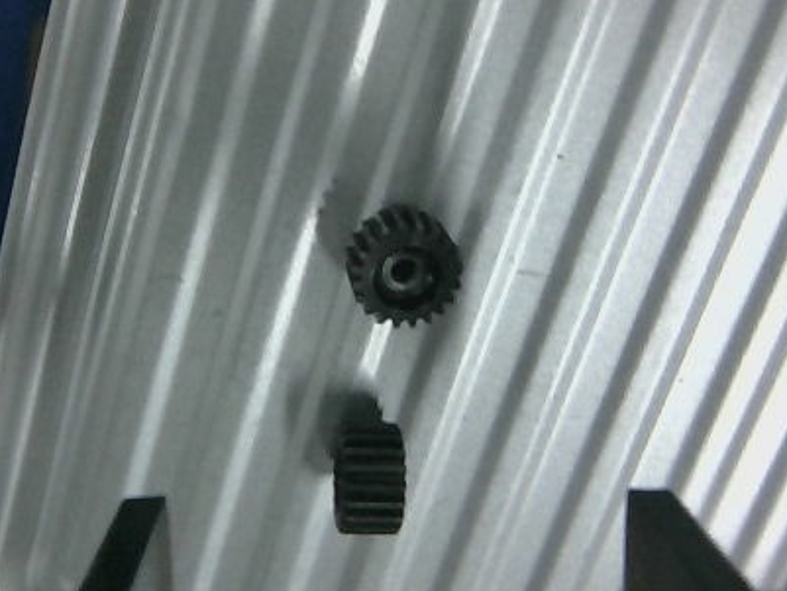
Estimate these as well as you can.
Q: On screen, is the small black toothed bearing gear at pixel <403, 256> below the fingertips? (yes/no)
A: No
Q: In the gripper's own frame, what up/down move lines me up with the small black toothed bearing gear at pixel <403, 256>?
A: 4.5 cm up
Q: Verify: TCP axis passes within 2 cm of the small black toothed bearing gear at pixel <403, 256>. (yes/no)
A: No
